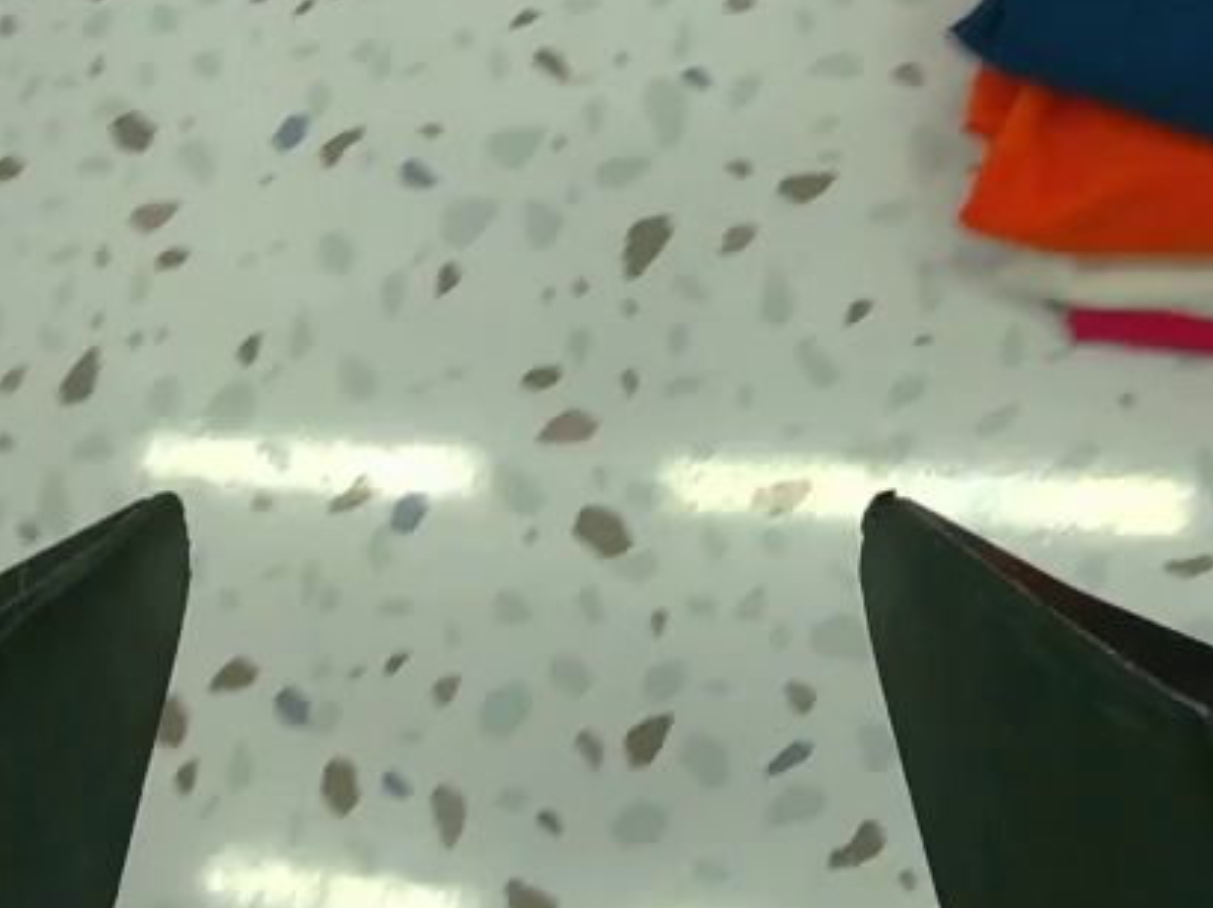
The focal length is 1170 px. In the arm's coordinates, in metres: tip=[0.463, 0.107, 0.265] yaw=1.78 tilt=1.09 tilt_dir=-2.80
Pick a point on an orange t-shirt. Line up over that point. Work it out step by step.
Orange t-shirt: at (1090, 178)
Where the gripper would land: (707, 584)
Gap right in the picture ≈ 0.115 m
Gap up in the picture ≈ 0.107 m
Picture right, in the arm's axes = (cos(yaw), sin(yaw)) = (cos(1.78), sin(1.78)) = (-0.208, 0.978)
Picture up, in the arm's axes = (-sin(yaw), cos(yaw)) = (-0.978, -0.208)
Move = gap right · picture right + gap up · picture up = 0.115 · (-0.208, 0.978) + 0.107 · (-0.978, -0.208) = (-0.129, 0.090) m
Goal = tip + move = (0.463, 0.107) + (-0.129, 0.090) = (0.334, 0.197) m
Length of the move = √((-0.129)² + 0.090²) = 0.157 m
Already lined up (within 0.02 m)? 0.157 ≥ 0.02, so no
